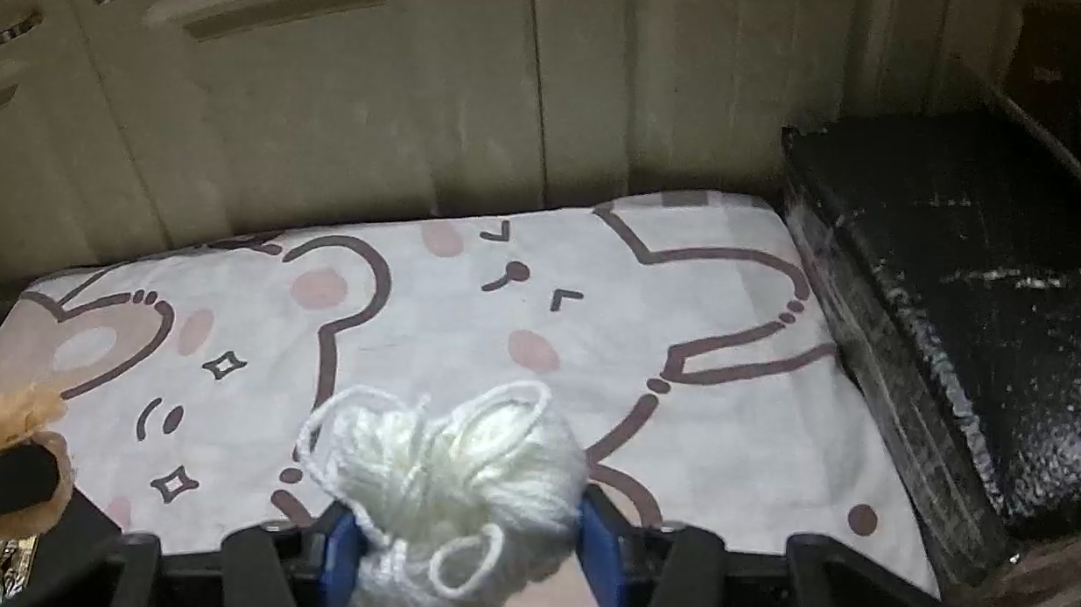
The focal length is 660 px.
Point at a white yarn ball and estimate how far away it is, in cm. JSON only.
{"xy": [466, 503], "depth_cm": 11.9}
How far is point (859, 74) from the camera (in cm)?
43.1
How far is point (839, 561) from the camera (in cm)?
7.7
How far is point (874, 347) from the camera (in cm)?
34.2
